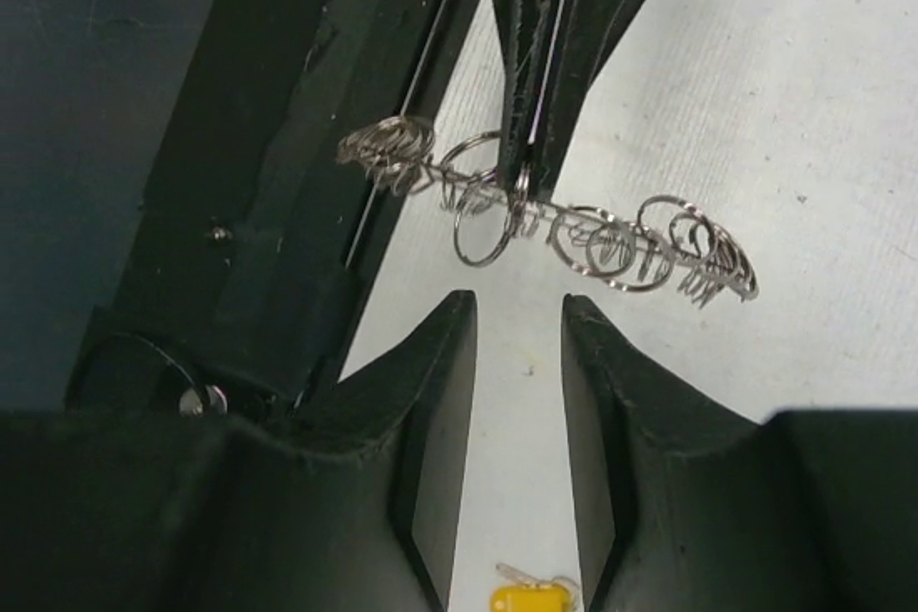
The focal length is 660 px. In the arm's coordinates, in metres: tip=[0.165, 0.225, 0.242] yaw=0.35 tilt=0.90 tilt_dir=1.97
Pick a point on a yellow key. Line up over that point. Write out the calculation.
Yellow key: pixel (513, 604)
Where the gripper would land: (545, 271)
Error right in the image ≈ -0.017 m
Error up in the image ≈ -0.196 m
Image right, in the arm's axes = (cos(yaw), sin(yaw)) = (cos(0.35), sin(0.35)) = (0.939, 0.343)
Image up, in the arm's axes = (-sin(yaw), cos(yaw)) = (-0.343, 0.939)
Move = error right · image right + error up · image up = -0.017 · (0.939, 0.343) + (-0.196) · (-0.343, 0.939) = (0.051, -0.190) m
New position = tip + move = (0.165, 0.225) + (0.051, -0.190) = (0.216, 0.035) m
Length of the move = √(0.051² + (-0.190)²) = 0.197 m
Lined up before moving (within 0.02 m)? 0.197 ≥ 0.02, so no
